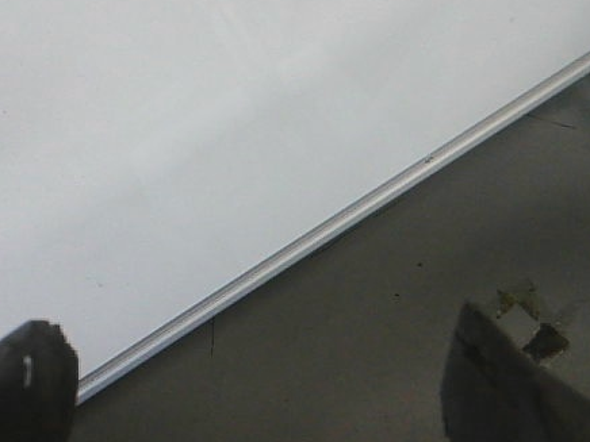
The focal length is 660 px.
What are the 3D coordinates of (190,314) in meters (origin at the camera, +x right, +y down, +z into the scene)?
(-0.072, 0.064, 0.453)

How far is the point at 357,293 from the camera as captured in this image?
3.665 ft

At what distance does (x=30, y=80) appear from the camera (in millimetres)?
326

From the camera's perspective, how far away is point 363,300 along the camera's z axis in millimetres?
1113

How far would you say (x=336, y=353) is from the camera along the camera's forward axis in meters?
1.084

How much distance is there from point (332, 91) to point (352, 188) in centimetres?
7.9

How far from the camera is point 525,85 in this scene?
0.501m

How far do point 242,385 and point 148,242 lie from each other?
0.710 meters

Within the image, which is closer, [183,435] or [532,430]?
[532,430]

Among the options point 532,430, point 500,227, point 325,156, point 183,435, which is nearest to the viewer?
point 532,430

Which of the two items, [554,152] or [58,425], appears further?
[554,152]

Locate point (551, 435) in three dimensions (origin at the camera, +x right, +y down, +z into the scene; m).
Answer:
(0.031, 0.026, 0.083)

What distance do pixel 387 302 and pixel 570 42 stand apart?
668 mm

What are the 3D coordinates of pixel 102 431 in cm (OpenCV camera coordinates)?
(-30.9, 33.8, 105.3)

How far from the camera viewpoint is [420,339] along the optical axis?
108.5 cm

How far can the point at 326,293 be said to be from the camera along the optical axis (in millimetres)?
1120

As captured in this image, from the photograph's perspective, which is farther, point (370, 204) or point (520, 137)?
point (520, 137)

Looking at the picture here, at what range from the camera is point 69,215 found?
0.373 m

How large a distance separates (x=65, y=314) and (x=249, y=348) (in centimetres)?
70.8

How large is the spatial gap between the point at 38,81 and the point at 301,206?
0.630 feet

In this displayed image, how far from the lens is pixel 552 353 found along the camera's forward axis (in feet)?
3.503

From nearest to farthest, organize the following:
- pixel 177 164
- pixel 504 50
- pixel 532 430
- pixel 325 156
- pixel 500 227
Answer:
pixel 532 430 < pixel 177 164 < pixel 325 156 < pixel 504 50 < pixel 500 227

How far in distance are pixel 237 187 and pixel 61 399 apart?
32.1 cm
